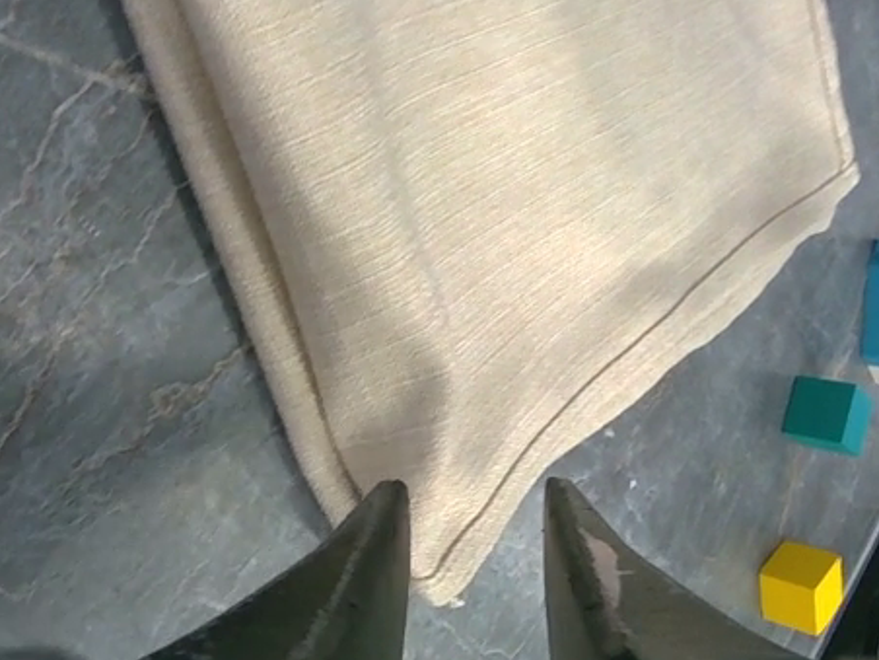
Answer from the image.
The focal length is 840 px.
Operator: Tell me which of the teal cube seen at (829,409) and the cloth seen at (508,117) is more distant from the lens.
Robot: The teal cube.
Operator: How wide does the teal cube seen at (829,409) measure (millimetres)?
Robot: ~31 millimetres.
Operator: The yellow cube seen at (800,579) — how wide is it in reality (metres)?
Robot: ~0.036 metres.
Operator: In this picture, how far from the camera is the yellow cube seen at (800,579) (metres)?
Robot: ~0.347 metres.
